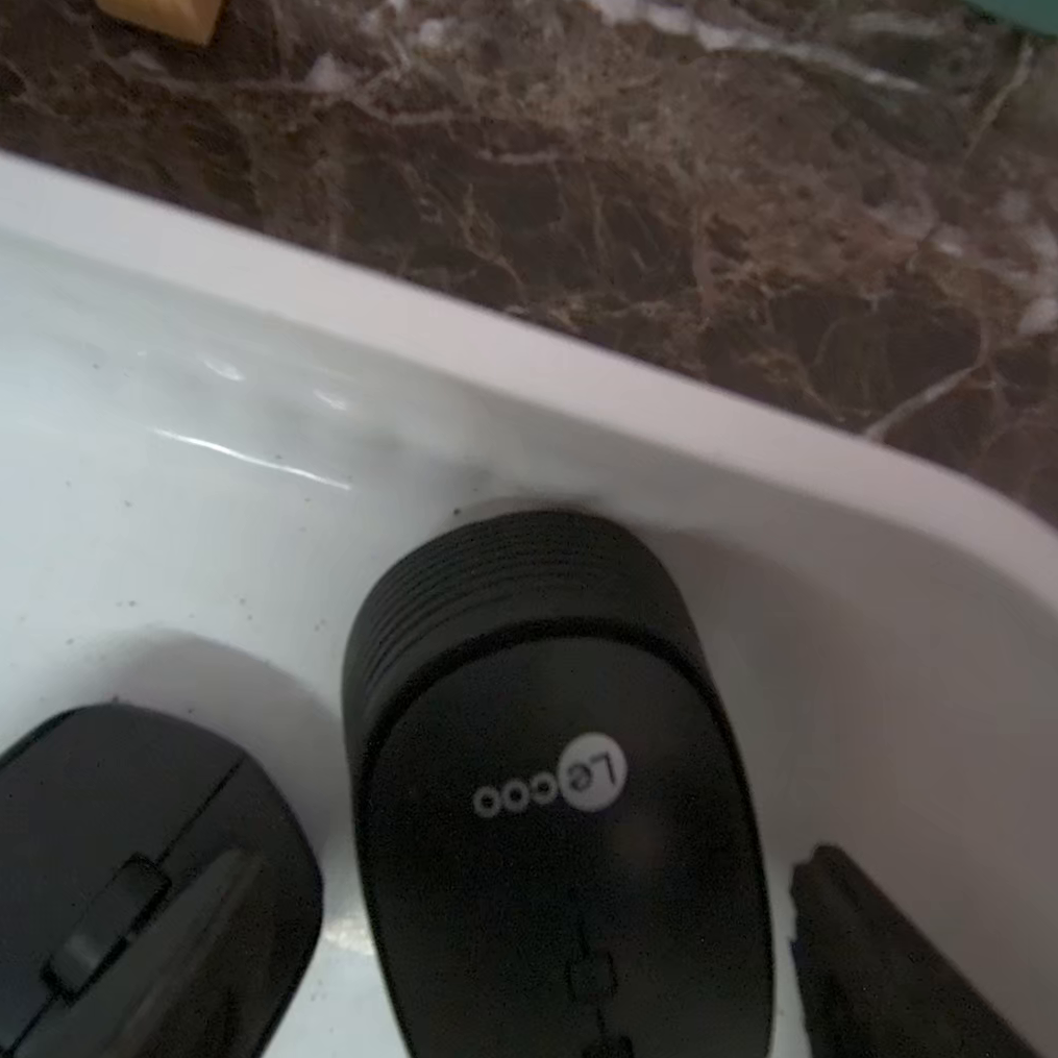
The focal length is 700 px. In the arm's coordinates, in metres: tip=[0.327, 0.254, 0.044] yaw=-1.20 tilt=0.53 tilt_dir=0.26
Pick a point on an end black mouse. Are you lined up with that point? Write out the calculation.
End black mouse: pixel (557, 787)
Where the gripper would land: (525, 894)
Error right in the picture ≈ 0.003 m
Error up in the picture ≈ 0.014 m
Picture right, in the arm's axes = (cos(yaw), sin(yaw)) = (cos(-1.20), sin(-1.20)) = (0.362, -0.932)
Picture up, in the arm's axes = (-sin(yaw), cos(yaw)) = (0.932, 0.362)
Move = error right · picture right + error up · picture up = 0.003 · (0.362, -0.932) + 0.014 · (0.932, 0.362) = (0.014, 0.002) m
New position = tip + move = (0.327, 0.254) + (0.014, 0.002) = (0.341, 0.256) m
Distance to move = √(0.014² + 0.002²) = 0.014 m
Lined up (within 0.02 m)? 0.014 < 0.02, so yes
